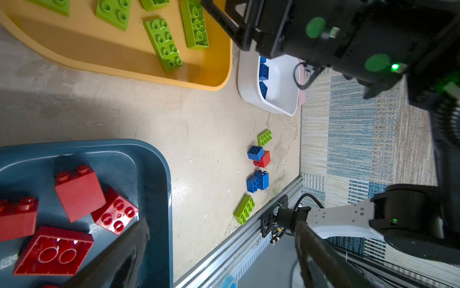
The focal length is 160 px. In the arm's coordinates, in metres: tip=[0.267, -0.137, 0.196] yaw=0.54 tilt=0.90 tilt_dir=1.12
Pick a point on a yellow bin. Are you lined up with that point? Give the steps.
Yellow bin: pixel (79, 41)
Where the gripper would land, going straight down: (128, 178)
Offset right in the image ≈ -0.048 m
Offset up in the image ≈ 0.149 m
Image right, in the arm's axes = (cos(yaw), sin(yaw)) = (cos(0.54), sin(0.54)) = (0.858, 0.514)
Image up, in the arm's axes = (-sin(yaw), cos(yaw)) = (-0.514, 0.858)
Move = offset right × image right + offset up × image up = -0.048 × (0.858, 0.514) + 0.149 × (-0.514, 0.858) = (-0.118, 0.103) m
New position = tip + move = (0.267, -0.137) + (-0.118, 0.103) = (0.149, -0.034) m
Distance to move = √((-0.118)² + 0.103²) = 0.157 m
Lined up (within 0.02 m)? 0.157 ≥ 0.02, so no
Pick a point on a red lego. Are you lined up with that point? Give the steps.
Red lego: pixel (79, 190)
Where the gripper would land, going straight down: (128, 178)
Offset right in the image ≈ -0.052 m
Offset up in the image ≈ 0.003 m
Image right, in the arm's axes = (cos(yaw), sin(yaw)) = (cos(0.54), sin(0.54)) = (0.858, 0.514)
Image up, in the arm's axes = (-sin(yaw), cos(yaw)) = (-0.514, 0.858)
Move = offset right × image right + offset up × image up = -0.052 × (0.858, 0.514) + 0.003 × (-0.514, 0.858) = (-0.046, -0.024) m
New position = tip + move = (0.267, -0.137) + (-0.046, -0.024) = (0.221, -0.161) m
Distance to move = √((-0.046)² + (-0.024)²) = 0.052 m
Lined up (within 0.02 m)? 0.052 ≥ 0.02, so no
